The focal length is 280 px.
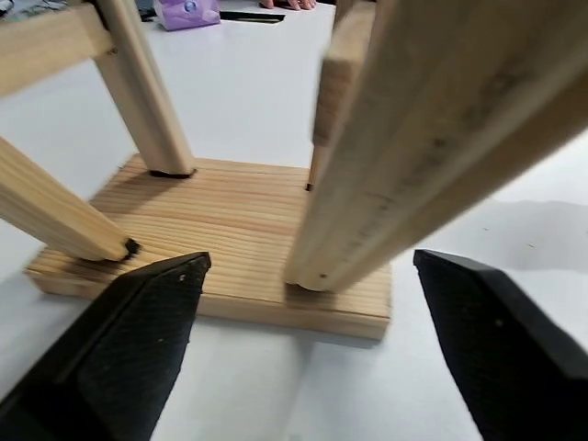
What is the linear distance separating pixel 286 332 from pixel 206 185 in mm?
138

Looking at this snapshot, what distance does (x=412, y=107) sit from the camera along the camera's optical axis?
0.053 m

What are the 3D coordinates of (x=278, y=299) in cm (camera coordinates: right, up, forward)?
(-1.5, -3.6, 16.4)

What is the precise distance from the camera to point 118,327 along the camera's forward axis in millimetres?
56

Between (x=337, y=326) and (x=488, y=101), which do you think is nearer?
(x=488, y=101)

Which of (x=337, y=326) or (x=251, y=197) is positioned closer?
(x=337, y=326)

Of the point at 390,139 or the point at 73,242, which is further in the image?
the point at 73,242

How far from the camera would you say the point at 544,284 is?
193 millimetres

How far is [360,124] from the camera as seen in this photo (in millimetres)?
62

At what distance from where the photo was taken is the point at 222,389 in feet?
0.508

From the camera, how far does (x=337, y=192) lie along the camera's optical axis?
82mm

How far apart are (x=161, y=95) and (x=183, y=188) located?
0.069 meters

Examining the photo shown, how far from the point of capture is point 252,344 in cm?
17.0

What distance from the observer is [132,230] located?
201 millimetres

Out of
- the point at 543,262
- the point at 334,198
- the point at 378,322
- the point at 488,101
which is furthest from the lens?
the point at 543,262

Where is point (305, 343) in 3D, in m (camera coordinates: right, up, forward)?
(0.001, -0.063, 0.170)

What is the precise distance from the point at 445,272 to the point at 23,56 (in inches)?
8.12

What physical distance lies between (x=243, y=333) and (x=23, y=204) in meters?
0.129

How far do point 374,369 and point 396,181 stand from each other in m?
0.129

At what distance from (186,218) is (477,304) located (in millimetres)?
194

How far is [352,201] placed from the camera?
0.081 meters

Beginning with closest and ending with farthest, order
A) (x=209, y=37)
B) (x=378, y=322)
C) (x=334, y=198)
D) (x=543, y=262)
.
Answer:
(x=334, y=198) → (x=378, y=322) → (x=543, y=262) → (x=209, y=37)

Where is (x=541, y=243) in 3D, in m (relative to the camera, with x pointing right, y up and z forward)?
(0.184, -0.003, 0.216)
